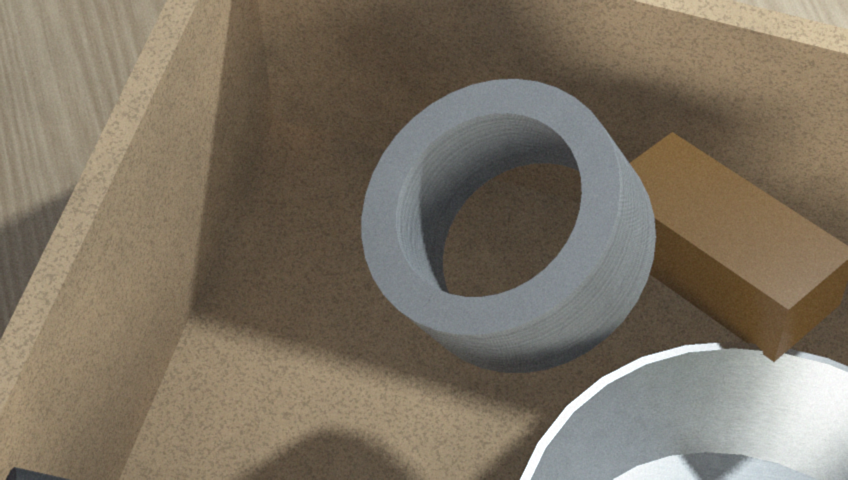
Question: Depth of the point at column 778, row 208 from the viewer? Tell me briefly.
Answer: Close to 65.7 cm.

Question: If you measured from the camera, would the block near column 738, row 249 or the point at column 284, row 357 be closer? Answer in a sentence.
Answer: The block near column 738, row 249 sits closer.

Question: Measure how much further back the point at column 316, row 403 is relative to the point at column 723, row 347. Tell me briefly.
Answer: About 12.9 cm.

